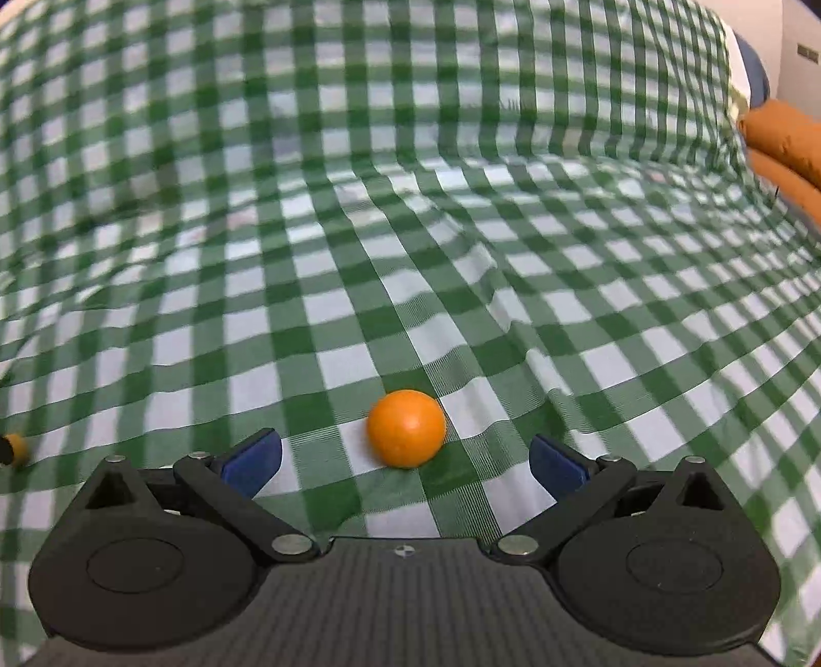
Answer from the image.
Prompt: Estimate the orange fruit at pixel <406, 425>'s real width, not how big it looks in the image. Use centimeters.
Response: Roughly 3.8 centimeters.

